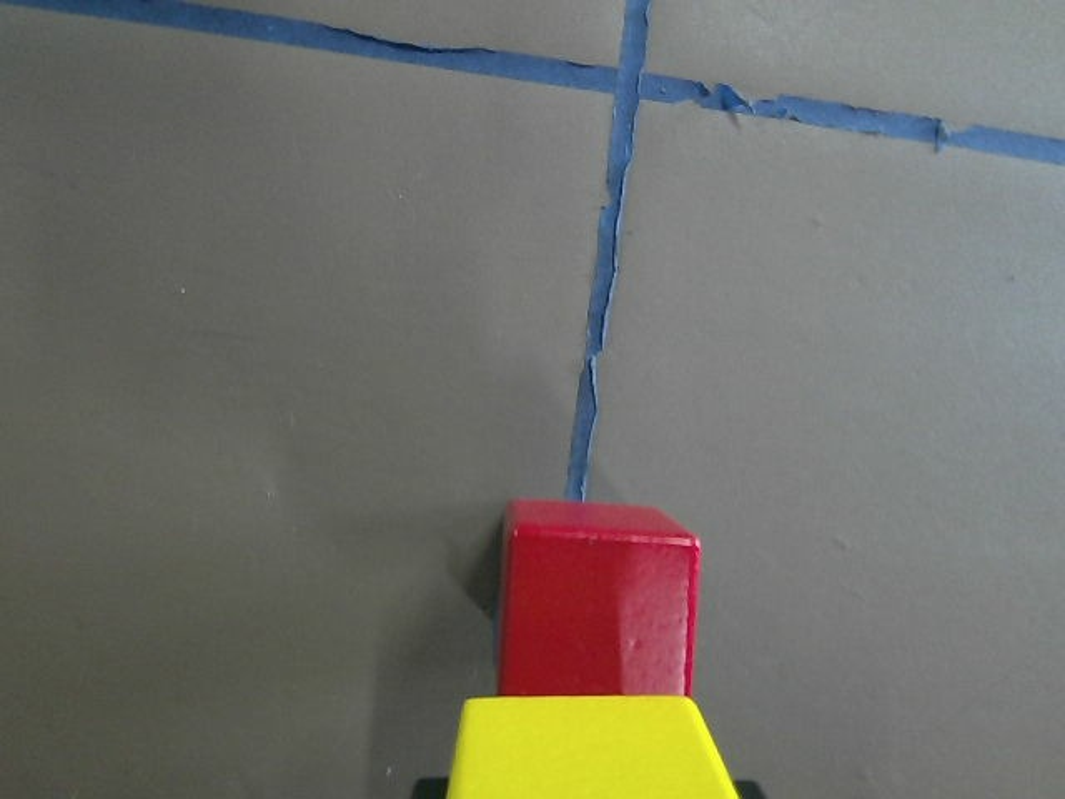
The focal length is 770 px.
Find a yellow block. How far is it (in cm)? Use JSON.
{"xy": [526, 748], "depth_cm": 14.7}
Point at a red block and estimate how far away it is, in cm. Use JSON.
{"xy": [601, 578], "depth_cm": 20.8}
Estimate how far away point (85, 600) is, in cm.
28.7
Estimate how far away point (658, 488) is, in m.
0.301
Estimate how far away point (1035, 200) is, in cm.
30.8
